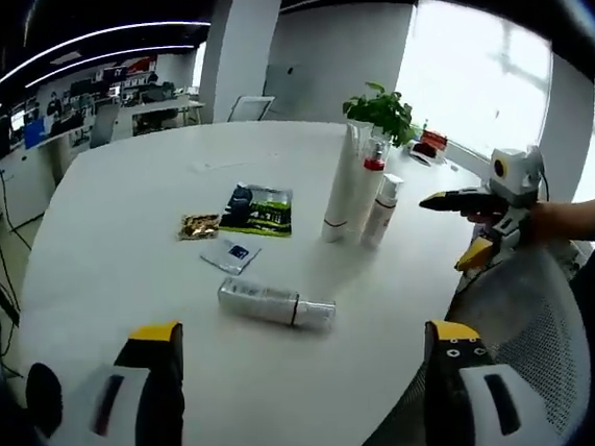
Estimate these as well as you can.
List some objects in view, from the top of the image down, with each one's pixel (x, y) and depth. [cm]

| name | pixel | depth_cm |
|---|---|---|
| green potted plant | [386, 112] | 89.3 |
| clear plastic bottle | [370, 174] | 32.0 |
| black green snack bag | [257, 209] | 38.7 |
| tall white tube | [338, 214] | 32.3 |
| clear plastic bottle | [377, 223] | 32.5 |
| brown snack packet | [196, 226] | 32.4 |
| small white packet | [230, 256] | 28.6 |
| clear plastic bottle | [240, 296] | 20.9 |

